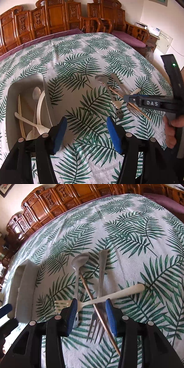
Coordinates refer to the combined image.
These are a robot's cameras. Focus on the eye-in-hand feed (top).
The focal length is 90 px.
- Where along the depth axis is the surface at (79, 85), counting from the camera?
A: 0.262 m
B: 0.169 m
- A
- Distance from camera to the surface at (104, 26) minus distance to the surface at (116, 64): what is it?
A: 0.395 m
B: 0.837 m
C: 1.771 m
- A
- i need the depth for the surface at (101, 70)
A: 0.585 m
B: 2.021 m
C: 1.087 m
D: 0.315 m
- D
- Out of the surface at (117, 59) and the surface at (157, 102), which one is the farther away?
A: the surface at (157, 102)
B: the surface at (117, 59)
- B
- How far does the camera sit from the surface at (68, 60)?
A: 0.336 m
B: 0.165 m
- A
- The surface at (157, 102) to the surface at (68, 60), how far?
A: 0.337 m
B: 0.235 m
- A
